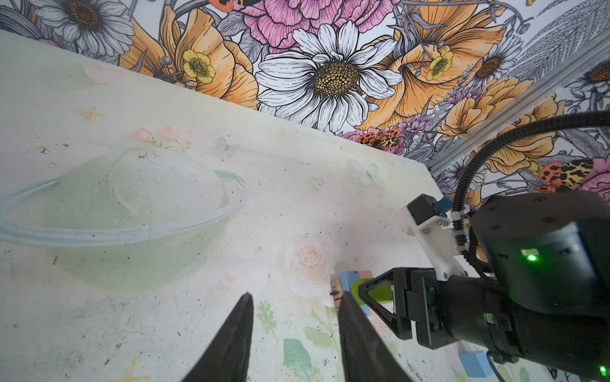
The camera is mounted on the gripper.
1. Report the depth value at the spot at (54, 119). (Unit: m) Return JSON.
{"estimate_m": 0.287}
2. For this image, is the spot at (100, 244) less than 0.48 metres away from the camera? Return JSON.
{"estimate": true}
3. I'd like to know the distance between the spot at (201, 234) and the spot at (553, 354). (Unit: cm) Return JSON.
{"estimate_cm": 35.0}
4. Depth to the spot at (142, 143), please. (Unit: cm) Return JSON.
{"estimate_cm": 32.6}
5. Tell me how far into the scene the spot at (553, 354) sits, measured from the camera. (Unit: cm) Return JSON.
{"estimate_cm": 15.6}
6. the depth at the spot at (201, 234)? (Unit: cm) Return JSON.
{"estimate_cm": 29.4}
